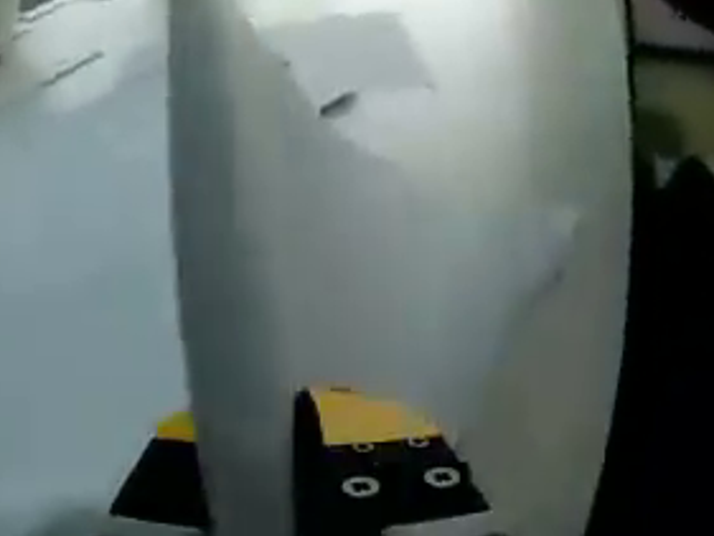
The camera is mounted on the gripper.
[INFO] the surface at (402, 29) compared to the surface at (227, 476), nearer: surface at (227, 476)
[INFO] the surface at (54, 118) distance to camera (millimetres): 411
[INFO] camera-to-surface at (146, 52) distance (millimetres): 522
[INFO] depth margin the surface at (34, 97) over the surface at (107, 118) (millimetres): 68
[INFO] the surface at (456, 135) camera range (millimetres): 316
